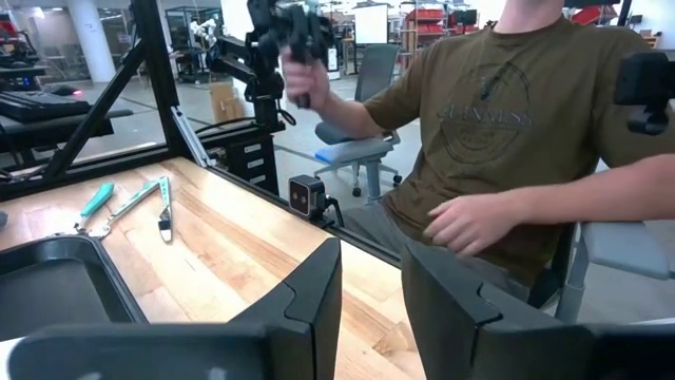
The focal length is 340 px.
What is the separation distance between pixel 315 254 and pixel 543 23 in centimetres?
53.5

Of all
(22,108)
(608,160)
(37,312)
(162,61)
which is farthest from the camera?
(22,108)

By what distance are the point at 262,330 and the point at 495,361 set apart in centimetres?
3.9

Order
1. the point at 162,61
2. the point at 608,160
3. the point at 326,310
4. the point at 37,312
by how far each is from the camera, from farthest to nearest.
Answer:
1. the point at 162,61
2. the point at 608,160
3. the point at 37,312
4. the point at 326,310

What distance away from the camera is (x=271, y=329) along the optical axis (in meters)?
0.036

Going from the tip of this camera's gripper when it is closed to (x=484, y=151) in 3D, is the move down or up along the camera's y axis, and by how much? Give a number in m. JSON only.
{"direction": "up", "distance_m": 0.080}

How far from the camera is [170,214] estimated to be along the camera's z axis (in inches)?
18.65

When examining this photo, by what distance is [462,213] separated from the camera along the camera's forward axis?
427 mm

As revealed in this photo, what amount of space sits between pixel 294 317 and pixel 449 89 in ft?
1.753

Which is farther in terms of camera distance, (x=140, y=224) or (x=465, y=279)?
(x=140, y=224)

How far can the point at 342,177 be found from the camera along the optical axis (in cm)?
230.1

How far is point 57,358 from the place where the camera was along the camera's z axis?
36 millimetres

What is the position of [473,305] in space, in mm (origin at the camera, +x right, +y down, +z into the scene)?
(25, 21, 65)

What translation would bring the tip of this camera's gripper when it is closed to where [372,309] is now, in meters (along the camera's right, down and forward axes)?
(0.019, 0.086, 0.199)

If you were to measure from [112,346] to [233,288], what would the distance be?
323 mm

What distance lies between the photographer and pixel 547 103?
457 mm

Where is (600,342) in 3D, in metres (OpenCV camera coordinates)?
(0.027, 0.016, 0.035)

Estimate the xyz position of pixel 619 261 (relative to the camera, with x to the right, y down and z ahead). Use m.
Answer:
(0.283, 0.069, 0.343)

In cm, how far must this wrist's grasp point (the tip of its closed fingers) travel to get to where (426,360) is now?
3.6

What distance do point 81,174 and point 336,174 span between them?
179.9 cm

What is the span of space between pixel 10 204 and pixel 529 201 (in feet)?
2.483

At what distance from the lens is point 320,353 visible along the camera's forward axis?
0.066 meters

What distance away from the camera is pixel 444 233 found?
43.3cm

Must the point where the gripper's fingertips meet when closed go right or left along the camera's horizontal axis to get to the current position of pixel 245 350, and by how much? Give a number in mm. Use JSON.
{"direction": "left", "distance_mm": 20}

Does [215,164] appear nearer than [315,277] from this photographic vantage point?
No

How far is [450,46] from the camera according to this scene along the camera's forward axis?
546 millimetres

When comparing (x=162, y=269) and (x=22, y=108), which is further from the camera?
(x=22, y=108)
